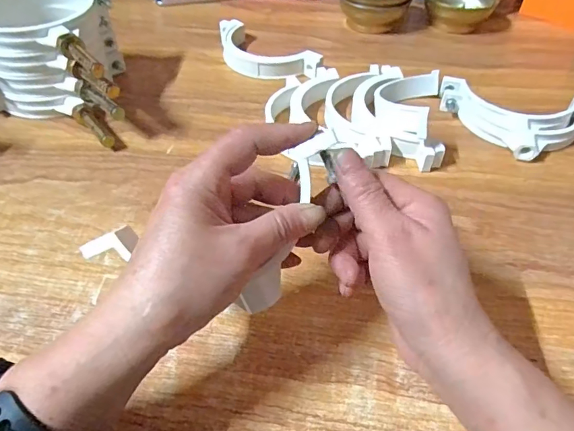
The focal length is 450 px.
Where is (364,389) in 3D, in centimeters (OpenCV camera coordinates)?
(4.7, 10.5, 26.8)

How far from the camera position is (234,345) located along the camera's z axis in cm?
28.7

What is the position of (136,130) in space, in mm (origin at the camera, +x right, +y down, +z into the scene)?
(-153, -86, 453)

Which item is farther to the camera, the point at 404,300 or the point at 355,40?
the point at 355,40

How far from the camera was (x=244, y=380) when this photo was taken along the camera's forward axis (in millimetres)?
271

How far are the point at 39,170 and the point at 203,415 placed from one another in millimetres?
279

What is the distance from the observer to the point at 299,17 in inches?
25.76

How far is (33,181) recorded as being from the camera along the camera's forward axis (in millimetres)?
396

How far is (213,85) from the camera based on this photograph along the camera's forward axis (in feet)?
1.687

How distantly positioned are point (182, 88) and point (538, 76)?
43.1cm

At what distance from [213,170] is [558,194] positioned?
0.323 m

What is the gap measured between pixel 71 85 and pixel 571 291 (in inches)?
18.58

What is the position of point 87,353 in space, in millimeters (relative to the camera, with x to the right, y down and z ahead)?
(-82, 57, 183)

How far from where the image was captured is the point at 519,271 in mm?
330

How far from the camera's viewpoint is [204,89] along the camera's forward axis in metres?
0.506

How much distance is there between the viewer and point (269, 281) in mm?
254

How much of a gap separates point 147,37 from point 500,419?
59.6 centimetres

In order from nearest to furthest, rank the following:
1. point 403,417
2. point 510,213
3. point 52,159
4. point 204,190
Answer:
point 204,190
point 403,417
point 510,213
point 52,159

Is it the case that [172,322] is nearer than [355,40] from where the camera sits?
Yes

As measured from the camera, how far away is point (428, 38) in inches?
23.84

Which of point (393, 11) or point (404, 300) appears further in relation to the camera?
point (393, 11)

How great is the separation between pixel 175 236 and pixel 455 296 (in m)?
0.127

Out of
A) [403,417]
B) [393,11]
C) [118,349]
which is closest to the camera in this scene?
[118,349]
